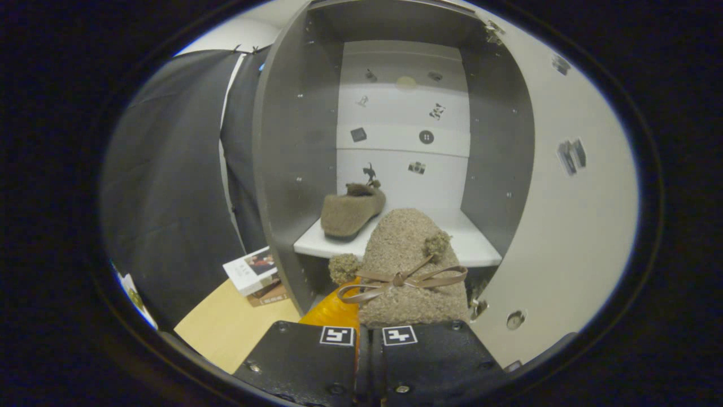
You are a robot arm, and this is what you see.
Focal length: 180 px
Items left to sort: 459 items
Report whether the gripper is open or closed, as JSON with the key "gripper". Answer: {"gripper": "closed"}
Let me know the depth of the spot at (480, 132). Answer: It's roughly 33.7 cm from the lens.
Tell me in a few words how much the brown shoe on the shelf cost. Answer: Can't tell from the photo.
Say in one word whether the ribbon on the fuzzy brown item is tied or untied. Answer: Tied
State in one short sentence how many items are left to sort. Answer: There are 459 items left to sort.
